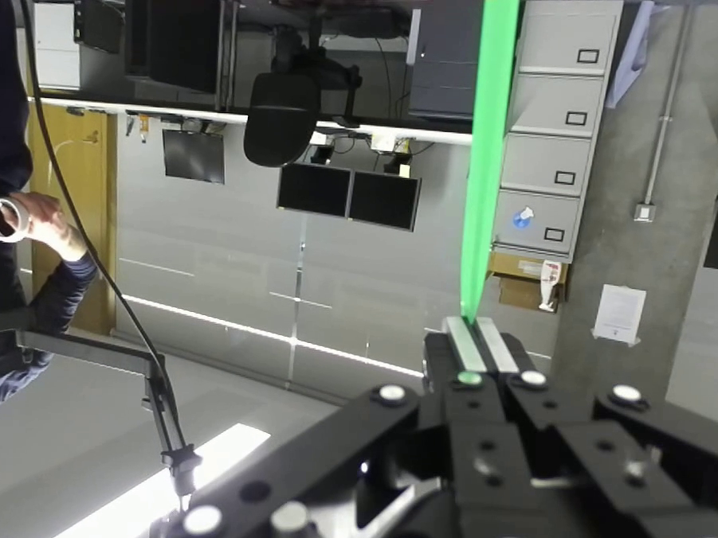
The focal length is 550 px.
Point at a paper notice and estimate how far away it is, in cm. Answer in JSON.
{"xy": [618, 313], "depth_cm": 295.6}
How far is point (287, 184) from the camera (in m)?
3.791
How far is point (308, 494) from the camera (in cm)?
9.0
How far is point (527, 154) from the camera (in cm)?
290.8
